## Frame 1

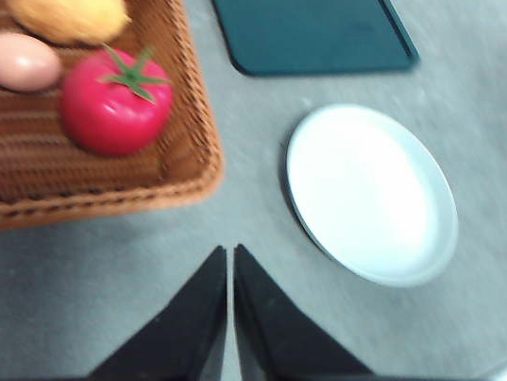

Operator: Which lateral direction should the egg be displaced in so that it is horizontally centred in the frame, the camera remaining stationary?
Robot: right
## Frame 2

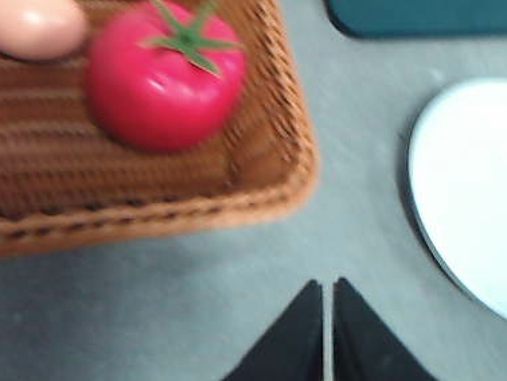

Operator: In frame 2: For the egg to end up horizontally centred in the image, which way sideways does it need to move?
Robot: right
